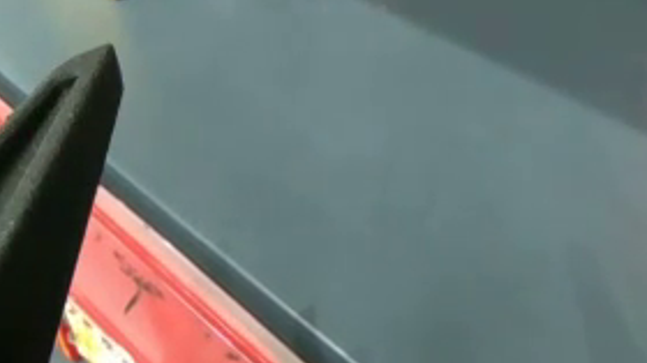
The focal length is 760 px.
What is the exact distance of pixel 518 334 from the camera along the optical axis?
0.750ft

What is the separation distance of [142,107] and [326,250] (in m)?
0.10

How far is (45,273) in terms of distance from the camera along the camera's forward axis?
0.10 meters

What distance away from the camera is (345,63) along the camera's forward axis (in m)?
0.32

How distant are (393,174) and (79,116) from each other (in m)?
0.18

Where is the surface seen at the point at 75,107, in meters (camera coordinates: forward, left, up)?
(0.105, 0.034, 0.010)

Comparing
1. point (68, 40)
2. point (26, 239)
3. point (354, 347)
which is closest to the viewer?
point (26, 239)

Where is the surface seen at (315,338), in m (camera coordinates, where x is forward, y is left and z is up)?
(0.228, 0.002, -0.045)

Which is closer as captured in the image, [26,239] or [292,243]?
[26,239]

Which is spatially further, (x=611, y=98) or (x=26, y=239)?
(x=611, y=98)

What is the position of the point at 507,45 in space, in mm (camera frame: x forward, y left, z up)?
(326, -82, 61)

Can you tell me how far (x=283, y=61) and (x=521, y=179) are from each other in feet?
0.37

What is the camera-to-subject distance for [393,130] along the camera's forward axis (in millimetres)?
288

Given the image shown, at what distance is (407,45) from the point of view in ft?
1.07

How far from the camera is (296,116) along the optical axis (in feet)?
0.96

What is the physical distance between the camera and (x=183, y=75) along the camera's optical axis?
1.027ft

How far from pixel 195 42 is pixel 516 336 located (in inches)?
7.30

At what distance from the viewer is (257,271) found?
0.24 m

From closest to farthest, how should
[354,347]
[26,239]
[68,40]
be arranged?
[26,239] → [354,347] → [68,40]

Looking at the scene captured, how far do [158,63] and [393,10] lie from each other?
0.11 metres

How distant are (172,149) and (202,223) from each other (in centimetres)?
3.8

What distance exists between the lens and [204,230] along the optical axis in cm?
25.6
